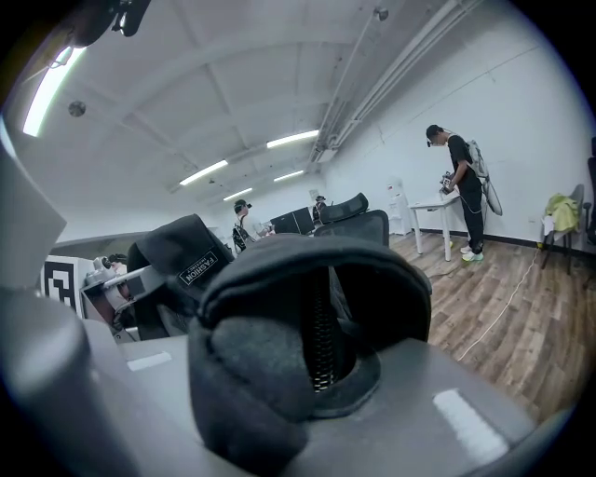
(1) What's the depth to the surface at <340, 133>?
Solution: approximately 3.06 metres
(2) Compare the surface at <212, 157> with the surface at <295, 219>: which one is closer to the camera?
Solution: the surface at <295, 219>
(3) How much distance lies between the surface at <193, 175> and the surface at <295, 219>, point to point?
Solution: approximately 2.57 metres
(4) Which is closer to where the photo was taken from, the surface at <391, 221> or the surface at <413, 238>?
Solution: the surface at <413, 238>
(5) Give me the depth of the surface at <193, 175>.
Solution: approximately 2.60 metres
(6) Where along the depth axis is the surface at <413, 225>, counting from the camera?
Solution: approximately 2.64 metres
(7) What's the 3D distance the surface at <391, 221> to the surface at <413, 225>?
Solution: approximately 0.51 metres
